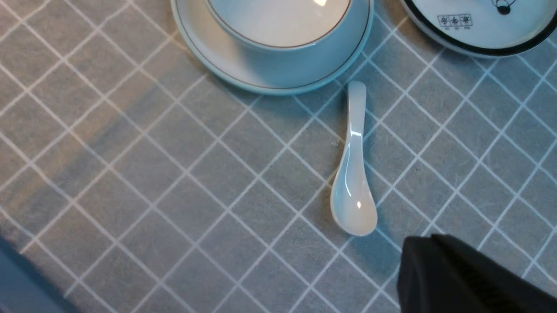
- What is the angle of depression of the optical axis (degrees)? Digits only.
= 77
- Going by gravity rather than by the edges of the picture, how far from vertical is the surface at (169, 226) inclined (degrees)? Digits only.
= 90
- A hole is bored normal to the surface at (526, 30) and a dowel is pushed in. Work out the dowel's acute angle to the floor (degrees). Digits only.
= 60
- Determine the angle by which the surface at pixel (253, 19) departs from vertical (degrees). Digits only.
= 87
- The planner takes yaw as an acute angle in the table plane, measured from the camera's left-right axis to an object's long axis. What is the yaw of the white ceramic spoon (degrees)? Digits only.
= 90
